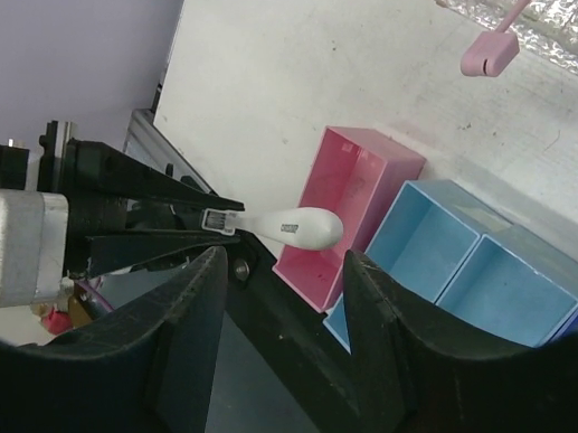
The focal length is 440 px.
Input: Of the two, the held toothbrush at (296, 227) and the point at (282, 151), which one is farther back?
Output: point at (282, 151)
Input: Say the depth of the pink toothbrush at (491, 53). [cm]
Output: 24.3
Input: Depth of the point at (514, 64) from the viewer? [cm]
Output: 35.4
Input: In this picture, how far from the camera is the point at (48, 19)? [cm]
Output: 60.4
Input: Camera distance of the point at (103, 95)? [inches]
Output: 28.8
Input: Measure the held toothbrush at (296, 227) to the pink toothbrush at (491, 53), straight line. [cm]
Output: 16.6
